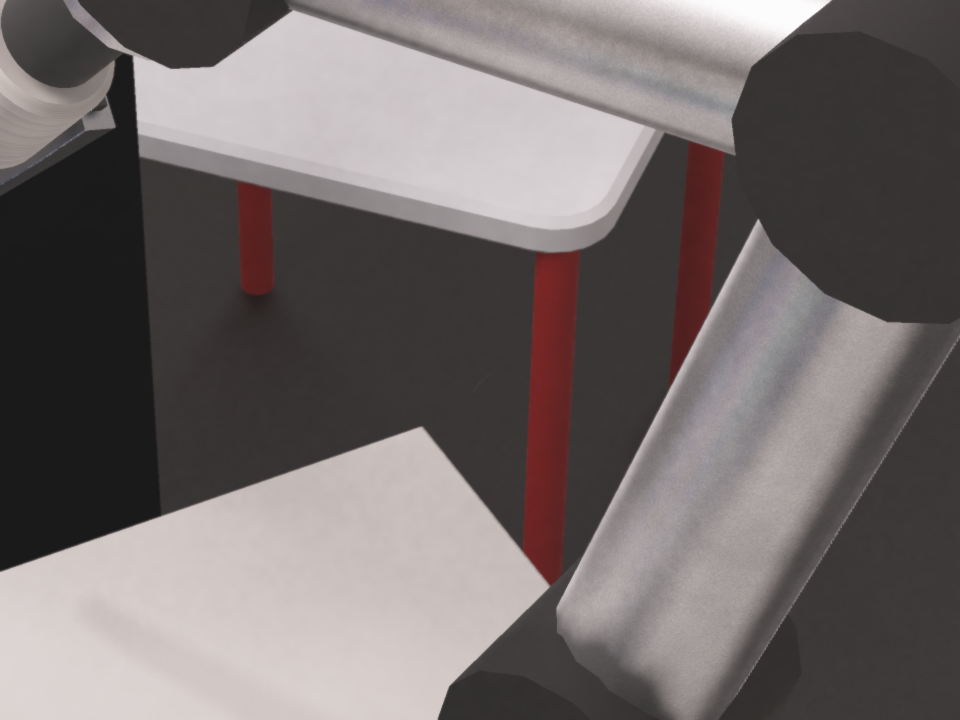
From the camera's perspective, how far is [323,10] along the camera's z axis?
98.4 centimetres

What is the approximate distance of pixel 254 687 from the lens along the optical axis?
128.6 cm

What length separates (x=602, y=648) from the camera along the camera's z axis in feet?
3.429

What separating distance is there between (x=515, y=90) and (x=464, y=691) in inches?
39.21

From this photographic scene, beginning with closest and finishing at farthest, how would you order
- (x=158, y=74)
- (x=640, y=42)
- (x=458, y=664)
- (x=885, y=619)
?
(x=640, y=42)
(x=458, y=664)
(x=158, y=74)
(x=885, y=619)

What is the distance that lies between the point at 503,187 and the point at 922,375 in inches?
40.91

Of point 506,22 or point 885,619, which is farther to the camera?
point 885,619

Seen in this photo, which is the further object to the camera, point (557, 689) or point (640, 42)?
point (557, 689)

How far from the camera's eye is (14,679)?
1.286m

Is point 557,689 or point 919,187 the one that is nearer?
point 919,187

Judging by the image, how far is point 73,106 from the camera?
112.1 centimetres

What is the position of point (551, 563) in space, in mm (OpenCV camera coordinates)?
(50, 141, 2120)

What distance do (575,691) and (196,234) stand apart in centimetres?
164.0

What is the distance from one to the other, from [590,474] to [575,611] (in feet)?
4.494

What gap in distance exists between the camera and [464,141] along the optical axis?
6.511ft

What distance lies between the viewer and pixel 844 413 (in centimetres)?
92.5

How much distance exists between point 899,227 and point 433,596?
0.526m

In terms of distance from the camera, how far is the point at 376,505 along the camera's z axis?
1.373 m

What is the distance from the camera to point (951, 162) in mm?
818

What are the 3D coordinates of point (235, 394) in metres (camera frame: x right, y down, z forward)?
(-0.199, 0.028, 2.489)

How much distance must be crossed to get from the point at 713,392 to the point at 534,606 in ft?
0.607

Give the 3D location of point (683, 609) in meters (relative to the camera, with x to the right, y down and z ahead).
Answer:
(0.067, 0.082, 1.010)

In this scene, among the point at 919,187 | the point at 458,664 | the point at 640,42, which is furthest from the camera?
the point at 458,664
